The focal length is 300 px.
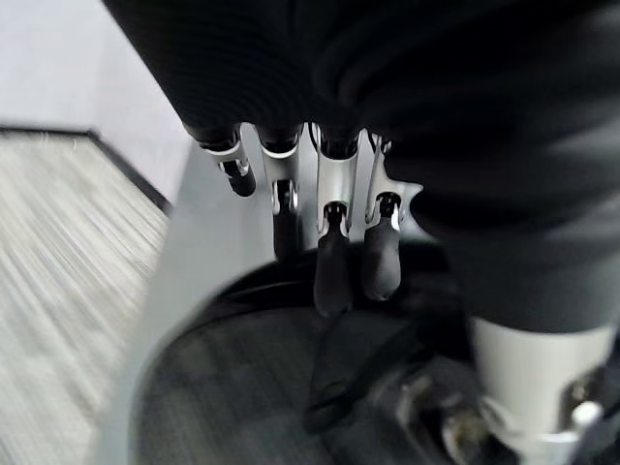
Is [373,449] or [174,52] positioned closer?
[174,52]

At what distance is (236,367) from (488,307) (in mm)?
116

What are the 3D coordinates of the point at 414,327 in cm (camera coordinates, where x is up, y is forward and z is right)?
(-3.3, 12.6, 4.0)

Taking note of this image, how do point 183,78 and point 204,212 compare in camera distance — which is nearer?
point 183,78

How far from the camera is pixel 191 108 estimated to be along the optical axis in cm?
8.5

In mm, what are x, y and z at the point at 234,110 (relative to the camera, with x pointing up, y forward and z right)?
(37, 83, -23)

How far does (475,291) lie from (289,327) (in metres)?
0.089

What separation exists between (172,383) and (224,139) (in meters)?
0.126

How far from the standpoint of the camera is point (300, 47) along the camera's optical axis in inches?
2.34

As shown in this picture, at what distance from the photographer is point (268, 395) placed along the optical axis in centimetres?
13.6

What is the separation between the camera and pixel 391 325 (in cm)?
13.0

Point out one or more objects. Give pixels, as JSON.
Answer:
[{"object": "dark skirting", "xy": [132, 170]}]

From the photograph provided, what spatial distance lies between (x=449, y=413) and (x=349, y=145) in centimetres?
10.7

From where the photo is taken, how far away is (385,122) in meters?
0.063

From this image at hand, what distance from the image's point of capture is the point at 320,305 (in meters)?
0.117

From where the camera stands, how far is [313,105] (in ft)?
0.255

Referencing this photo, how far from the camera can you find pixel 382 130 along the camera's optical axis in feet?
0.217

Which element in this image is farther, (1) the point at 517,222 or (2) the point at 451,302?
(2) the point at 451,302
